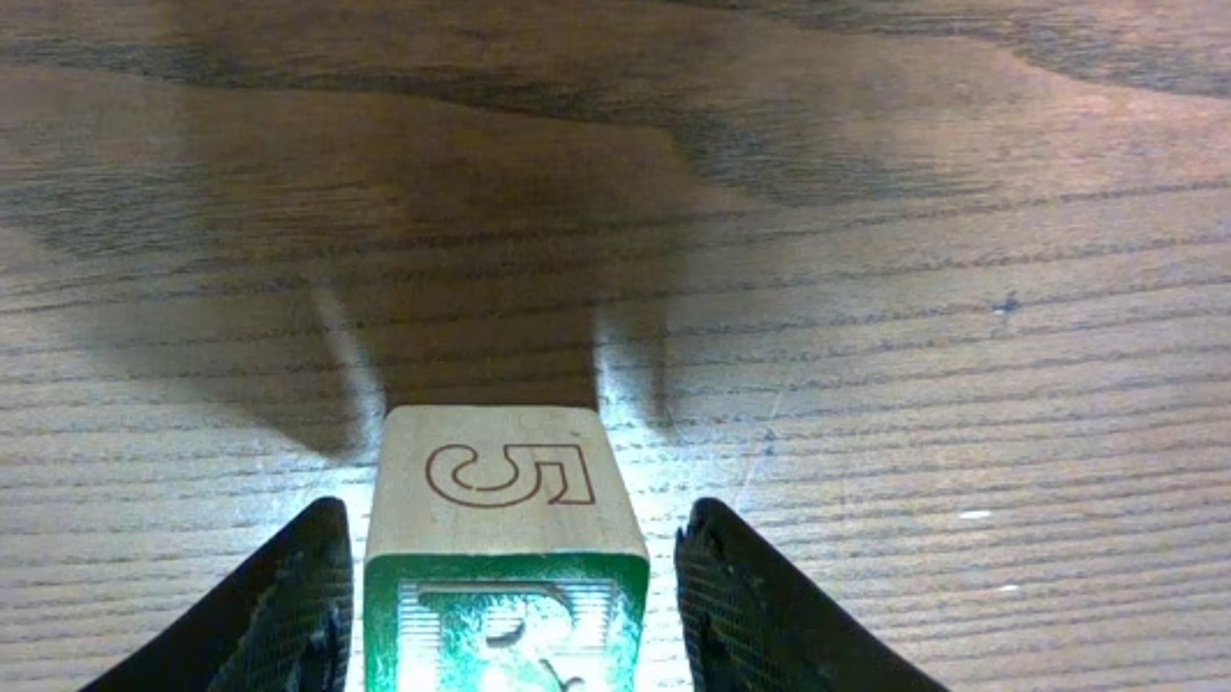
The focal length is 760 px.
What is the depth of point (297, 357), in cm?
10.1
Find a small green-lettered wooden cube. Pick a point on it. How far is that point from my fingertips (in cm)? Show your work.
Where the fingertips would meet: at (502, 542), depth: about 9.5 cm
Small green-lettered wooden cube: at (507, 556), depth: about 7.8 cm
Forward = object depth - fingertip depth = 7.8 - 9.5 = -1.7 cm
Right of the fingertips: about 0.1 cm
Down from the fingertips: about -0.5 cm
Distance = sqrt(forward^2 + right^2 + down^2) = sqrt((-1.7)^2 + 0.1^2 + (-0.5)^2) = 1.8 cm
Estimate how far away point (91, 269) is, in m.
0.094
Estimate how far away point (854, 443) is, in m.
0.112
